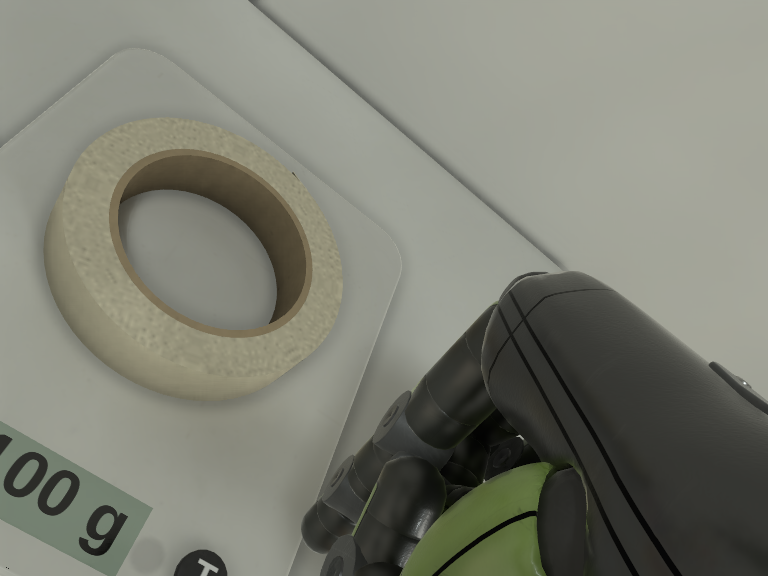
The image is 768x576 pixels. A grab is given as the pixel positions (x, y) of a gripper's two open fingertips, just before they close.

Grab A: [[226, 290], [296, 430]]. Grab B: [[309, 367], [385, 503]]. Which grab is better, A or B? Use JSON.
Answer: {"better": "A", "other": "finger_hits_object"}

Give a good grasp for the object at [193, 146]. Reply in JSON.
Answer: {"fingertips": [[56, 147], [148, 221]]}

